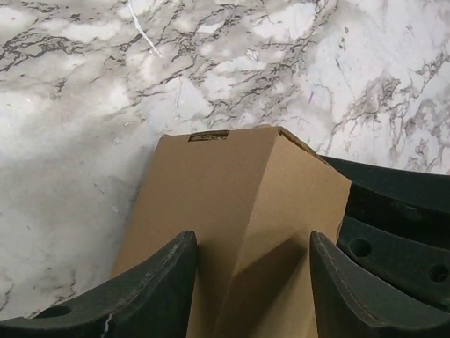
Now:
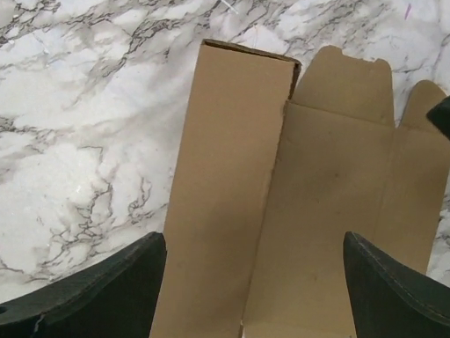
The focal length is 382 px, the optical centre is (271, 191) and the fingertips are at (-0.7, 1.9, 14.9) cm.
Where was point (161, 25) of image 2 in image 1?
[55, 45]
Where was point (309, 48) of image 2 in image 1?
[232, 115]
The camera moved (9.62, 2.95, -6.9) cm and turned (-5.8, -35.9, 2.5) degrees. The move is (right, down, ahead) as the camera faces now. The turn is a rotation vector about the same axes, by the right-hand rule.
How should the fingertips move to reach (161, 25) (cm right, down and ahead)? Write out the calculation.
Match in image 1: (55, 45)
Lens distortion: small
Without the rotation = (55, 45) rotated by (5.8, 35.9, -2.5) degrees = (305, 25)
Shift in x = 305 - 161 = 144 px
Pixels from centre = 305 - 271 = 34 px
Depth = (focal length * move right - pixels from centre * move ahead) / shift = (382 * 9.62 - 34 * (-6.9)) / 144 = (3674.84 - (-234.6)) / 144 = 3909.44 / 144 = 27.1 cm
Right of the camera ~ -7.9 cm
Down from the camera ~ -11.9 cm
From the fingertips = (right, down, depth) - fingertips = (-7.9, -11.9, 27.1) - (-0.7, 1.9, 14.9) = (-7.2, -13.8, 12.2) cm
Is that point where the fingertips would close? no
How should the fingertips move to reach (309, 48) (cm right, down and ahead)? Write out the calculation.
Match in image 1: (232, 115)
Lens distortion: small
Without the rotation = (232, 115) rotated by (5.8, 35.9, -2.5) degrees = (490, 54)
Shift in x = 490 - 309 = 181 px
Pixels from centre = 490 - 271 = 219 px
Depth = (focal length * move right - pixels from centre * move ahead) / shift = (382 * 9.62 - 219 * (-6.9)) / 181 = (3674.84 - (-1511.1)) / 181 = 5185.94 / 181 = 28.7 cm
Right of the camera = (x - centre x) * depth / focal length = (309 - 271) * 28.7 / 382 = 2.9 cm
Down from the camera = (y - centre y) * depth / focal length = (48 - 191) * 28.7 / 382 = -10.7 cm
From the fingertips = (right, down, depth) - fingertips = (2.9, -10.7, 28.7) - (-0.7, 1.9, 14.9) = (3.6, -12.6, 13.8) cm
Is that point where the fingertips would close? no
